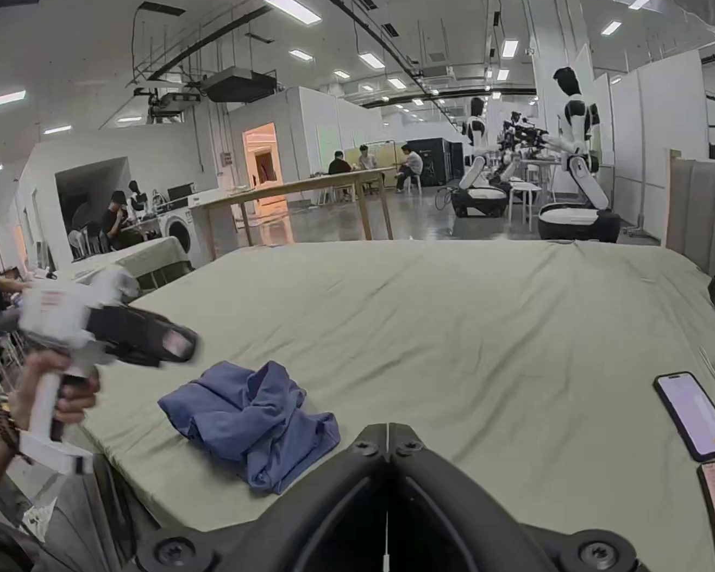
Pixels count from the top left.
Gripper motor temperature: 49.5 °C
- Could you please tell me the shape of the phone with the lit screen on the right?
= Rectangular with rounded corners
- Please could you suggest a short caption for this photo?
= Crumpled fabric on a bed in a robotics workspace
- Which one is less deep in the scene, point (573, 508) or point (146, 436)?
= point (573, 508)
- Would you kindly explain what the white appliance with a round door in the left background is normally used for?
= It is normally used for washing clothes.
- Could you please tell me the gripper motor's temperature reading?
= 49.5 °C
